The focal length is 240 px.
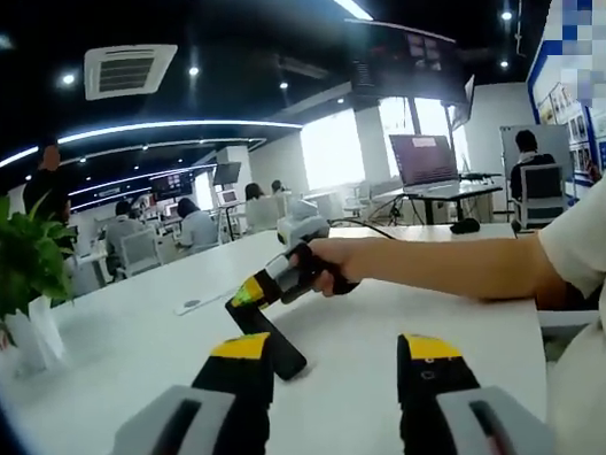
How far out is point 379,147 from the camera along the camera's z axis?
4635 millimetres

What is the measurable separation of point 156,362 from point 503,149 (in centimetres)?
301.0

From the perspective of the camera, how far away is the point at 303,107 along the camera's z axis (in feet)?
15.337

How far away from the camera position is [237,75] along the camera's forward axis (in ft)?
10.041

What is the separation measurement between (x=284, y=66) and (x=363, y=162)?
8.671 ft

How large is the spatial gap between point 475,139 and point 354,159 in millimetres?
2598

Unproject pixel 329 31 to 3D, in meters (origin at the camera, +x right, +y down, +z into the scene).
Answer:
(0.256, -2.518, 2.348)

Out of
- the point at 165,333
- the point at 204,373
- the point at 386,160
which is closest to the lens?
the point at 204,373

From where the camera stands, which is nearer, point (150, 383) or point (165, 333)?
point (150, 383)

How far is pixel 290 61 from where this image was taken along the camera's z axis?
9.931 ft

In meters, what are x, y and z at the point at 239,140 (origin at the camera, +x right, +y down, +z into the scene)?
(-1.739, -2.293, 6.032)

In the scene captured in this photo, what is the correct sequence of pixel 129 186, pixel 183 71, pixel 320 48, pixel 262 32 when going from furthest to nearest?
pixel 129 186, pixel 320 48, pixel 183 71, pixel 262 32

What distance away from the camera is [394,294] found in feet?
1.212

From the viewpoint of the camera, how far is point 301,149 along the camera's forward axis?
5.798 metres

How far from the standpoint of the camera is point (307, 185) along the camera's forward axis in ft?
19.262

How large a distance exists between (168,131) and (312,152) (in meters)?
3.432

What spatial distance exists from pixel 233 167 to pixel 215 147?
319.2 centimetres

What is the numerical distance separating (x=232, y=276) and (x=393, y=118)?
4.837m

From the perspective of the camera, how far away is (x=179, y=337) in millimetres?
345

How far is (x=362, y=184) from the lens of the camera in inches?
187.24

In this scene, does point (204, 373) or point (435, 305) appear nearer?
point (204, 373)

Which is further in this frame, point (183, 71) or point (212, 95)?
point (212, 95)

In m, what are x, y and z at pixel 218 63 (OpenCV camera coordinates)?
(-1.217, -2.204, 2.603)
